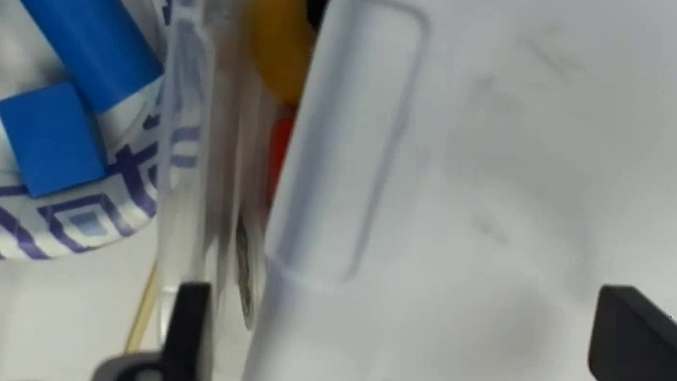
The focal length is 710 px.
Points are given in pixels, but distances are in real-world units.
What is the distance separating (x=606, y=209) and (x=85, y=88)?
6.83 inches

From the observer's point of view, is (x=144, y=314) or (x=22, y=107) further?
(x=144, y=314)

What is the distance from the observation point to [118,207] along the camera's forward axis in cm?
26.4

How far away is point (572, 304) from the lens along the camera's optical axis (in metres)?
0.172

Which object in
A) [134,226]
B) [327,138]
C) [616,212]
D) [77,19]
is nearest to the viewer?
[327,138]

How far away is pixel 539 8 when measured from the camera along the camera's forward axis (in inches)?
6.01

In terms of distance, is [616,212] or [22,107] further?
[22,107]

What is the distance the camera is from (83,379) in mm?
292

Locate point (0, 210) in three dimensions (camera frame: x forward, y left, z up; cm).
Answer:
(26.0, 13.0, -0.7)

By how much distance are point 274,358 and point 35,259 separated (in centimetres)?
14.9

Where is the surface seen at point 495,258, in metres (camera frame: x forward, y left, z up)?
(0.167, -0.036, -0.016)

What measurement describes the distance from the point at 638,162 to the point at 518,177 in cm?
2.7

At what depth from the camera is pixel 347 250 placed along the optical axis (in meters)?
0.155

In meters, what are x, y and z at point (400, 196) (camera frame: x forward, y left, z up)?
(0.155, -0.013, -0.002)

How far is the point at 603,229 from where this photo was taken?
6.67 inches

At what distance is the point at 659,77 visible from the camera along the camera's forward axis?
6.37 inches

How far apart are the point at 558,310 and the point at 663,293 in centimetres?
2.4

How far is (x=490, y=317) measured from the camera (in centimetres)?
17.0

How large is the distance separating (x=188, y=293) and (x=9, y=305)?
0.564 feet

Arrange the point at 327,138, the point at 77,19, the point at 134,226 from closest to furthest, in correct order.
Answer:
the point at 327,138 → the point at 77,19 → the point at 134,226

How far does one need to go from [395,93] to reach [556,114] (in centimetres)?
3.8

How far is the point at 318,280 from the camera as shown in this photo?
156 mm

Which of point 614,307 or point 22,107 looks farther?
point 22,107
